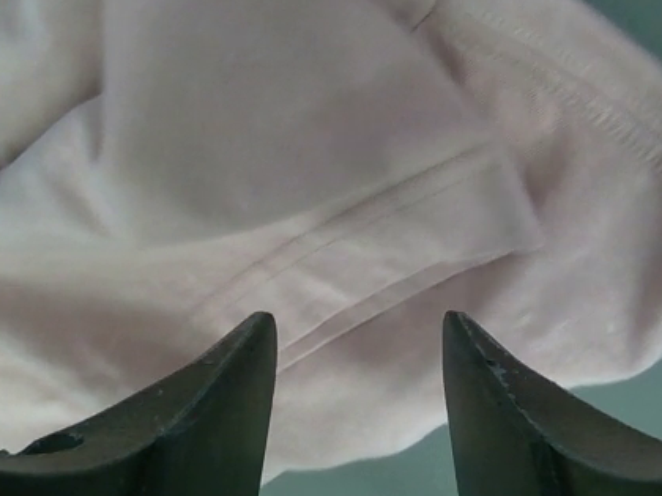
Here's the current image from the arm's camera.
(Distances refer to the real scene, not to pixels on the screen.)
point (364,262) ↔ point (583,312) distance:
5.7 cm
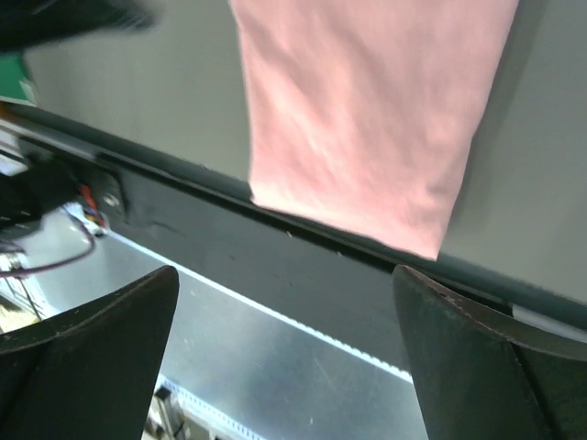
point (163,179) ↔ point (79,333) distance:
35.3 cm
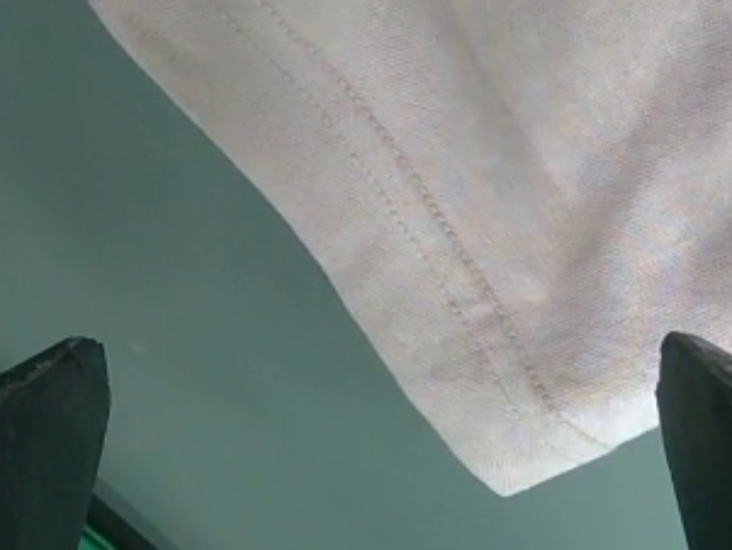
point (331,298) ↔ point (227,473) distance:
6.3 cm
